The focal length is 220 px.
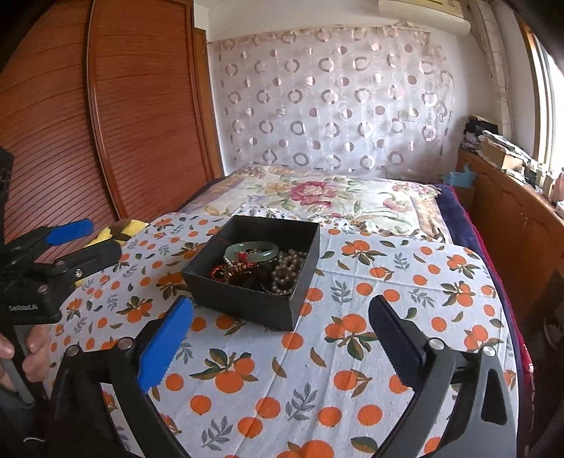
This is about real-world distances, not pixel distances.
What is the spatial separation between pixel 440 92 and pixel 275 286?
7.108 feet

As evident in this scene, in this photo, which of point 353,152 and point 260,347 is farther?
point 353,152

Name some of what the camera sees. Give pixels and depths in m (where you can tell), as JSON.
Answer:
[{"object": "pale green bangle", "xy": [252, 248]}, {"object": "orange-print cloth", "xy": [353, 352], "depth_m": 0.180}, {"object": "wooden wardrobe", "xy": [106, 123]}, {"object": "black open box", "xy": [240, 299], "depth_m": 0.202}, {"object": "yellow striped plush toy", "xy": [120, 229], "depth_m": 0.545}]

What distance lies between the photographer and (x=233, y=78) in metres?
1.74

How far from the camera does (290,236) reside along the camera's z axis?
0.955 feet

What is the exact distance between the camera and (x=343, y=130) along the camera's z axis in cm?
177.3

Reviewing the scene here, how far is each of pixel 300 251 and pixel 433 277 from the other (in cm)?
19.3

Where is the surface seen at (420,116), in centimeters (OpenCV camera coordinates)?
(123.5, -107.9, 141.1)

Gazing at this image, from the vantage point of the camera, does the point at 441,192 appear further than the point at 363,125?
No

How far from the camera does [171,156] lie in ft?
3.35

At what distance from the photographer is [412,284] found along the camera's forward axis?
238 millimetres

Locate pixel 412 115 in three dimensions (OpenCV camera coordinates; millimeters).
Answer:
(1168, -1090, 1437)

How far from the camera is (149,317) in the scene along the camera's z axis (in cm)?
23.1

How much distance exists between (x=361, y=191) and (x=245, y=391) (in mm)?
1132

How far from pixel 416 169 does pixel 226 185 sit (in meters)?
1.69

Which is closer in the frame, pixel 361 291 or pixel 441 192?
pixel 361 291

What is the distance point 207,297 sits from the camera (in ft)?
0.74

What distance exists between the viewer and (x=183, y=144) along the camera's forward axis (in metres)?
1.08
